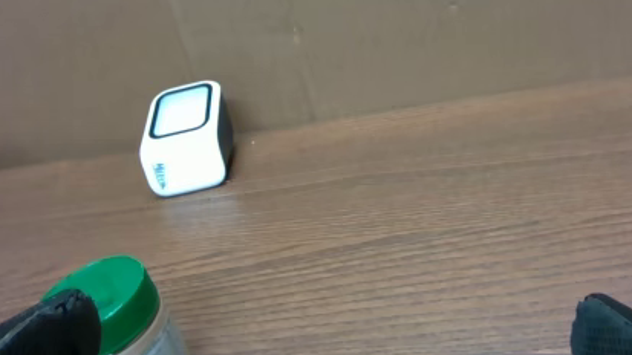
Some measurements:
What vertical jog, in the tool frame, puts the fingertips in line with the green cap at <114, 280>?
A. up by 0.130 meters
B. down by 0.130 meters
B
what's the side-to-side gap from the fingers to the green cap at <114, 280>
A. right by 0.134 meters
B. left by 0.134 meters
B
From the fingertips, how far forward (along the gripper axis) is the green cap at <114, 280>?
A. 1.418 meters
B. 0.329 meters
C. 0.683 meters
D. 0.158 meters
D
